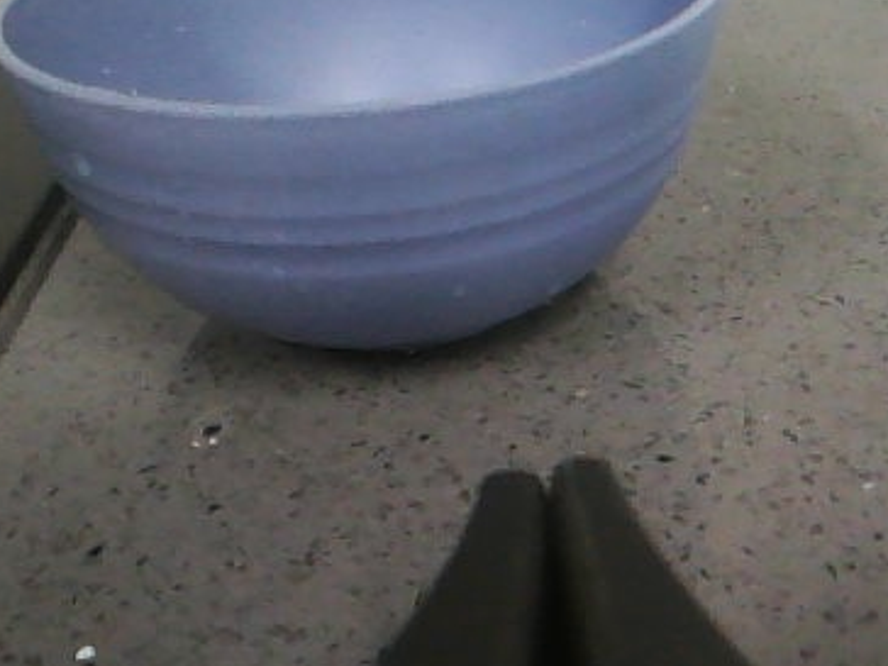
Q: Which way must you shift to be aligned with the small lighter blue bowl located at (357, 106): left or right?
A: Left.
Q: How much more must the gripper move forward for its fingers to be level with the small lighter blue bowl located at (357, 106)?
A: Roughly 8.8 cm.
